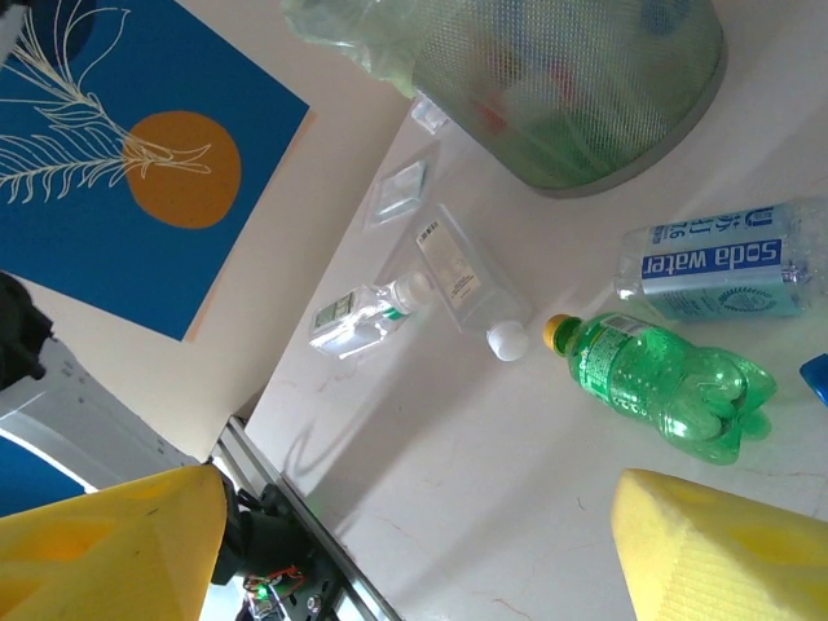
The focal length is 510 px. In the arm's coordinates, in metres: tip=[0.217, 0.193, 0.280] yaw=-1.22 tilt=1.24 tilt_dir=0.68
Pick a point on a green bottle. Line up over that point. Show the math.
Green bottle: pixel (703, 395)
Spot straight below the gripper: (796, 619)
Gap right in the picture ≈ 0.008 m, after correcting for the viewing angle (in raw pixels, the point is left of the landing spot)
Gap up in the picture ≈ 0.097 m
Picture right, in the arm's axes = (cos(yaw), sin(yaw)) = (cos(-1.22), sin(-1.22)) = (0.344, -0.939)
Picture up, in the arm's axes = (-sin(yaw), cos(yaw)) = (0.939, 0.344)
Move = gap right · picture right + gap up · picture up = 0.008 · (0.344, -0.939) + 0.097 · (0.939, 0.344) = (0.094, 0.026) m
New position = tip + move = (0.217, 0.193) + (0.094, 0.026) = (0.311, 0.219) m
Distance to move = √(0.094² + 0.026²) = 0.098 m
Lined up before the move (within 0.02 m)? 0.098 ≥ 0.02, so no
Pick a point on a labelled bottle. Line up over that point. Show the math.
Labelled bottle: pixel (484, 303)
Spot straight below the gripper: (796, 619)
Gap right in the picture ≈ -0.127 m
Gap up in the picture ≈ 0.233 m
Picture right, in the arm's axes = (cos(yaw), sin(yaw)) = (cos(-1.22), sin(-1.22)) = (0.344, -0.939)
Picture up, in the arm's axes = (-sin(yaw), cos(yaw)) = (0.939, 0.344)
Move = gap right · picture right + gap up · picture up = -0.127 · (0.344, -0.939) + 0.233 · (0.939, 0.344) = (0.175, 0.199) m
New position = tip + move = (0.217, 0.193) + (0.175, 0.199) = (0.392, 0.392) m
Distance to move = √(0.175² + 0.199²) = 0.265 m
Lined up before the move (within 0.02 m)? 0.265 ≥ 0.02, so no
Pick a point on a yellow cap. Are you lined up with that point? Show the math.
Yellow cap: pixel (553, 324)
Spot straight below the gripper: (796, 619)
Gap right in the picture ≈ -0.080 m
Gap up in the picture ≈ 0.198 m
Picture right, in the arm's axes = (cos(yaw), sin(yaw)) = (cos(-1.22), sin(-1.22)) = (0.344, -0.939)
Picture up, in the arm's axes = (-sin(yaw), cos(yaw)) = (0.939, 0.344)
Move = gap right · picture right + gap up · picture up = -0.080 · (0.344, -0.939) + 0.198 · (0.939, 0.344) = (0.158, 0.143) m
New position = tip + move = (0.217, 0.193) + (0.158, 0.143) = (0.375, 0.336) m
Distance to move = √(0.158² + 0.143²) = 0.213 m
Lined up (within 0.02 m)? 0.213 ≥ 0.02, so no
